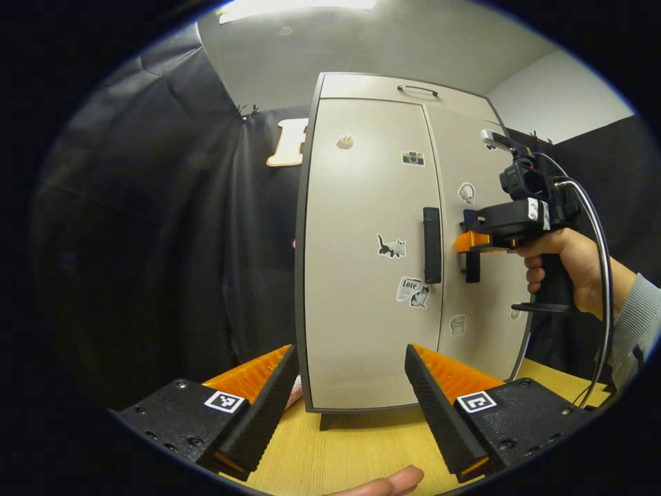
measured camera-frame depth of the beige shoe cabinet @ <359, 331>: 36 cm
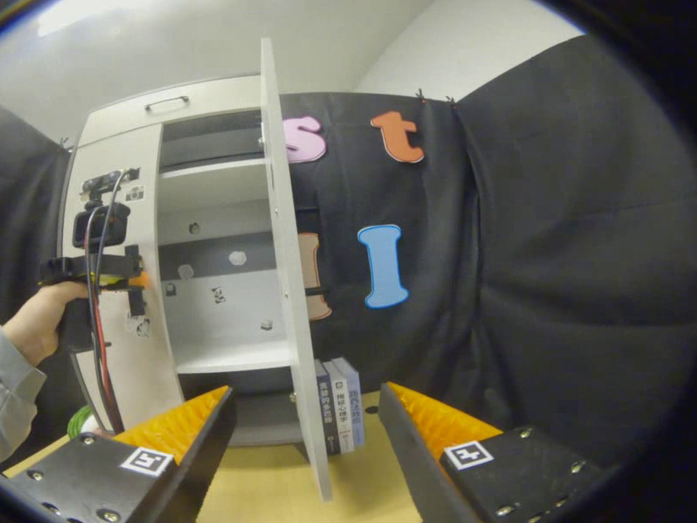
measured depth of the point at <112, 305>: 37 cm
